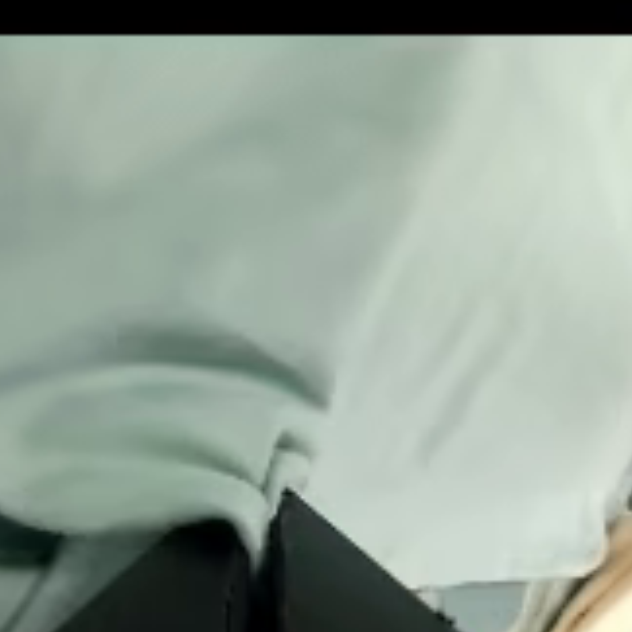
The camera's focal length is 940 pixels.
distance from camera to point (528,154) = 29.1 centimeters
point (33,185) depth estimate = 15.4 centimeters
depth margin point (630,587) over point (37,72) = 49.5 centimeters
